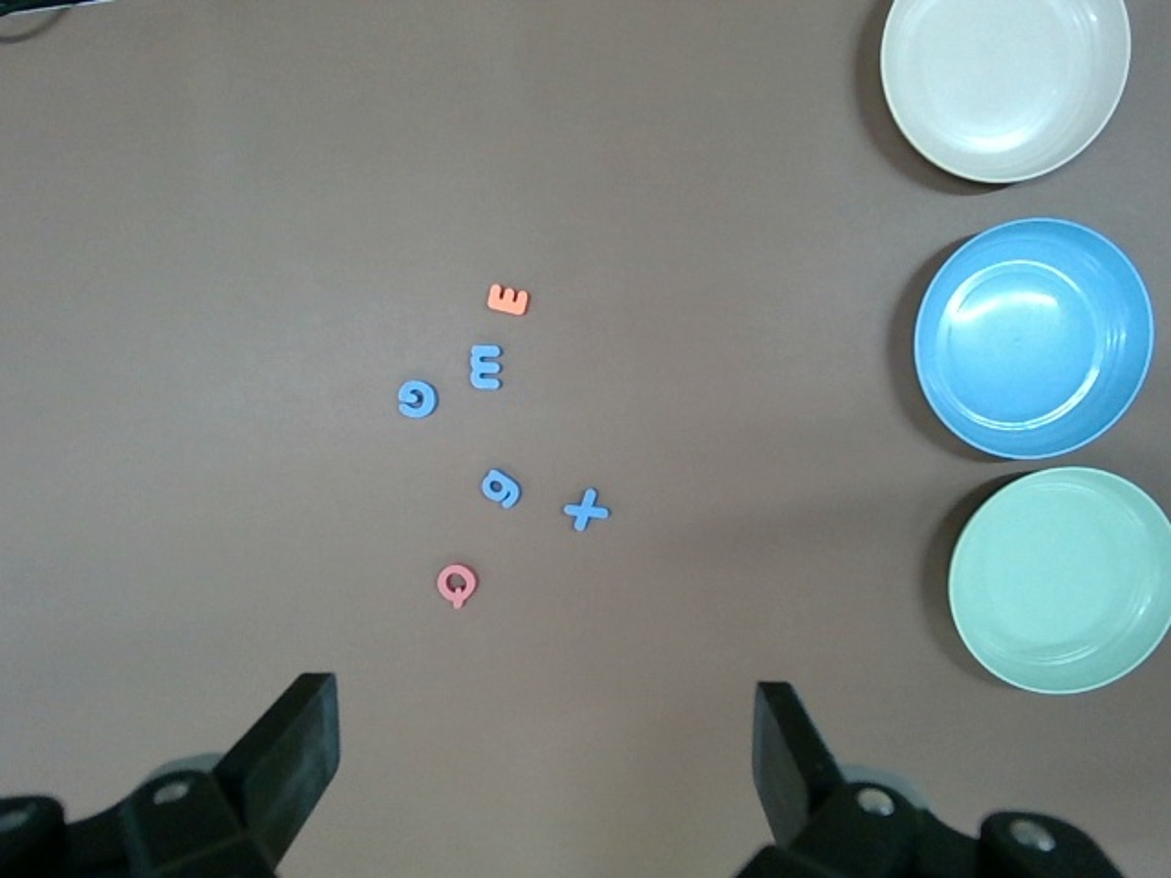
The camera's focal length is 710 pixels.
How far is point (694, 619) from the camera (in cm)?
63.0
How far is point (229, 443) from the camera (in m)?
0.62
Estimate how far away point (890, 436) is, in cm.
61.4
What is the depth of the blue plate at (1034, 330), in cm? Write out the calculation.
True span ≈ 19.5 cm
Opposite edges: (947, 425), (1120, 252)
Span in pixels = sqrt((1120 - 947)^2 + (425 - 252)^2) = 245 px
Distance = focal length * true span / span in pixels = 710 * 19.5 / 245 = 56.5 cm
